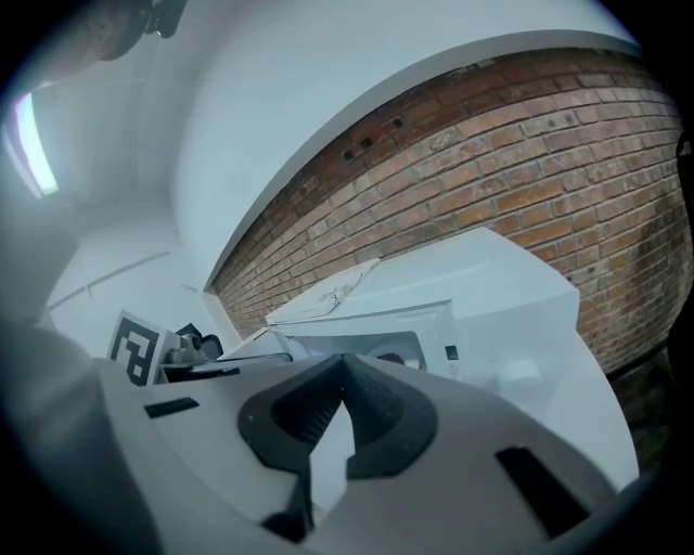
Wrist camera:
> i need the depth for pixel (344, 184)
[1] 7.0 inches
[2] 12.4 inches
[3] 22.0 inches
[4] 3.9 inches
3
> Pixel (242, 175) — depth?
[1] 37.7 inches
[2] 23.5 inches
2
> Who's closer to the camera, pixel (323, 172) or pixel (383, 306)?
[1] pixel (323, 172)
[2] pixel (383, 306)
2
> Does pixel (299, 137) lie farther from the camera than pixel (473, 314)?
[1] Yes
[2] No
1
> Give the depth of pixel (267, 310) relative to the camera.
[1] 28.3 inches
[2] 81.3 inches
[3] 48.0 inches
3
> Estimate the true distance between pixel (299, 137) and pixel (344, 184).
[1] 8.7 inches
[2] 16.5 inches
1
